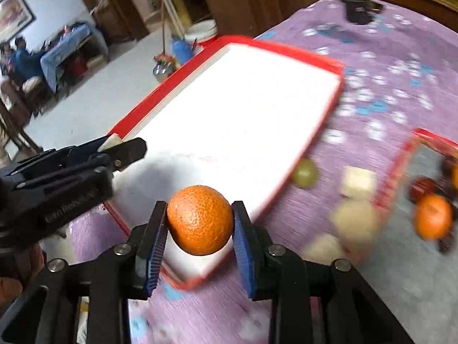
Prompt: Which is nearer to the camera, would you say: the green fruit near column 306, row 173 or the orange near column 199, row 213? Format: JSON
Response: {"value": "orange"}

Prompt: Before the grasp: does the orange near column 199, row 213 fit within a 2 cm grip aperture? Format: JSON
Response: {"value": false}

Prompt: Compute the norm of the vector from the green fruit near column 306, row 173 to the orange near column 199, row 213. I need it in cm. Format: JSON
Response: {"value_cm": 11.0}

